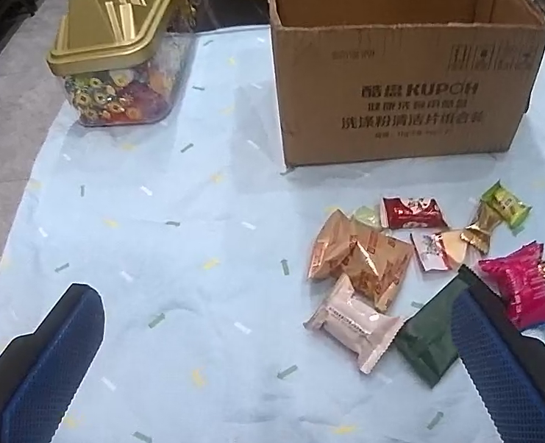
<question>Is the open cardboard box located at (407,76) at less than 0.1 metres from the camera? Answer yes or no.</question>
<answer>No.</answer>
<question>please estimate depth for the gold lid located at (123,32)
I need it in m.</question>
<answer>0.406 metres.</answer>
<question>At what distance from the camera does the light blue cloth located at (171,253) appear, in m?</question>
<answer>0.387 metres.</answer>
<question>Of the two, the magenta packet located at (524,286) and the spot at pixel (112,305), which is closest to the camera?</question>
<answer>The magenta packet located at (524,286).</answer>
<question>From where the camera stands, is the spot at pixel (204,386) or the spot at pixel (253,76) closer?</question>
<answer>The spot at pixel (204,386).</answer>
